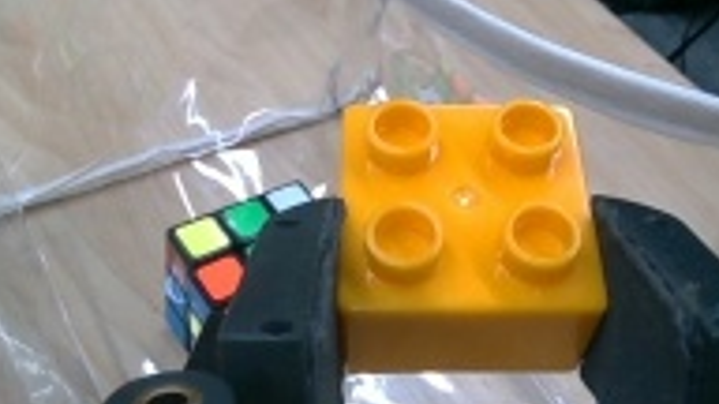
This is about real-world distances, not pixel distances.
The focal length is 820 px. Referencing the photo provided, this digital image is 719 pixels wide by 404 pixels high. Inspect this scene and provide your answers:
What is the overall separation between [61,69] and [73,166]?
2.62 inches

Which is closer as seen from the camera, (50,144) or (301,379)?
(301,379)

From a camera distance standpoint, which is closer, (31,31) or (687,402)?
(687,402)

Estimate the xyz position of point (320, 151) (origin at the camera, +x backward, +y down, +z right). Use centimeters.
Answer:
(-40.0, -2.5, -1.9)

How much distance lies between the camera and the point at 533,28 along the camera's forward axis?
1.633ft

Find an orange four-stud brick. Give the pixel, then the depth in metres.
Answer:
(466,230), 0.094 metres

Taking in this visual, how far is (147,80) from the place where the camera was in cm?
41.5

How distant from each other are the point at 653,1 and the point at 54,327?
5.408ft

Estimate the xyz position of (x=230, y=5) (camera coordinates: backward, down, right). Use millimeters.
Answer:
(-464, -111, -72)

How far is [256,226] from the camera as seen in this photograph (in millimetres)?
290

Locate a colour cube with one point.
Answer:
(226,256)

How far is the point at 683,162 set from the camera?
43.8cm

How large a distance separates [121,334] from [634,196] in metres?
0.259

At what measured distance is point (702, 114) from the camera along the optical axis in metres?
0.140

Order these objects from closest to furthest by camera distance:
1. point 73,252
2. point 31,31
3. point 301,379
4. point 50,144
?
point 301,379, point 73,252, point 50,144, point 31,31

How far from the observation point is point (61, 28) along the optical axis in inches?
16.99

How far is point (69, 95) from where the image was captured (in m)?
0.401

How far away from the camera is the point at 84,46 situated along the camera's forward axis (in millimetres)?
424
